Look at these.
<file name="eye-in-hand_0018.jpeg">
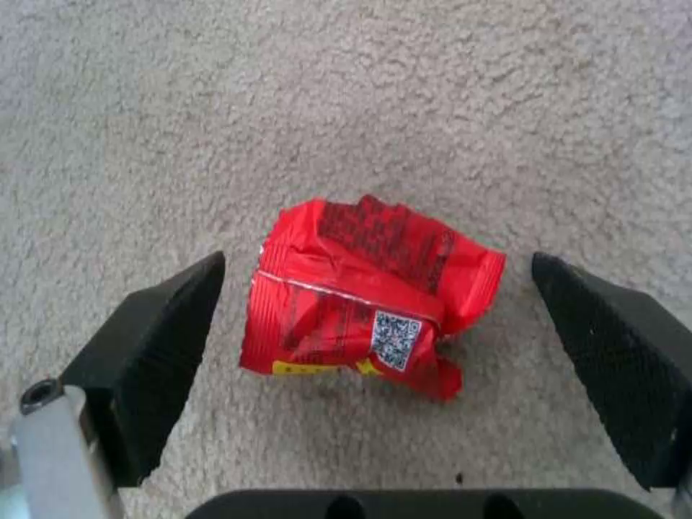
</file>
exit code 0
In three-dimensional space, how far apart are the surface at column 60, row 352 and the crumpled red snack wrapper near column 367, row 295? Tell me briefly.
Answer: Somewhere around 13.1 centimeters.
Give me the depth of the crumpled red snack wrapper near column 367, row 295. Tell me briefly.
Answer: Roughly 10.0 centimeters from the viewpoint.
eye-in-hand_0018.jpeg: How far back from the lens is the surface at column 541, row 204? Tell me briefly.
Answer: Its depth is about 12.9 centimeters.
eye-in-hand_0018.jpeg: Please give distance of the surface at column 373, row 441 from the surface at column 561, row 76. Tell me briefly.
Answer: About 12.8 centimeters apart.
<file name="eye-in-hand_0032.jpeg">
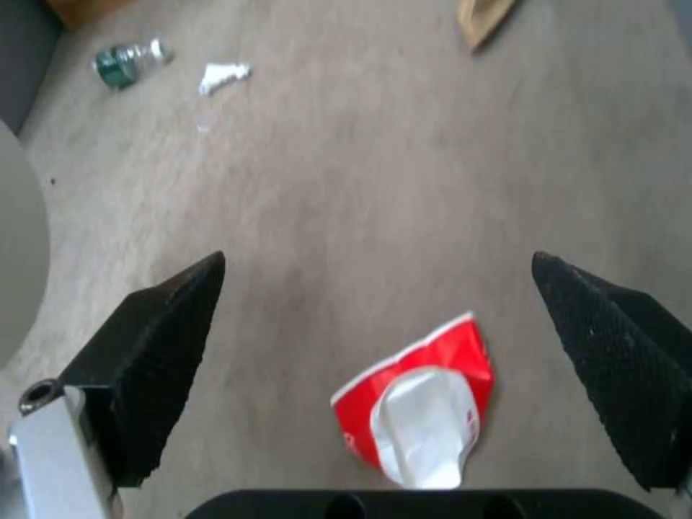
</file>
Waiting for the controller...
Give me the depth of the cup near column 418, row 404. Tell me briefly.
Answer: 30.2 centimeters from the camera.
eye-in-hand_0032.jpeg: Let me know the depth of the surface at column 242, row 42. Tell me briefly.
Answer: Around 72.0 centimeters.
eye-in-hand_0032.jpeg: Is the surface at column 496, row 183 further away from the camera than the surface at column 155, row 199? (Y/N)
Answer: N
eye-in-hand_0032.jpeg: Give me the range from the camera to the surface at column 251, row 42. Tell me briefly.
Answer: The depth is 70.7 centimeters.
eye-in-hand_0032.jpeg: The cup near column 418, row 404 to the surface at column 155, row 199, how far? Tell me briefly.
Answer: Approximately 53.8 centimeters.
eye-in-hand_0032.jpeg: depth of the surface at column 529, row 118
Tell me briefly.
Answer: Close to 42.1 centimeters.
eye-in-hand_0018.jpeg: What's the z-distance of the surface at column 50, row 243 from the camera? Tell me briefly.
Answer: Estimated at 15.4 centimeters.
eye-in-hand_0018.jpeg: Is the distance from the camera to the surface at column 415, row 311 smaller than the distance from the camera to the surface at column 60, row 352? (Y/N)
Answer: Y
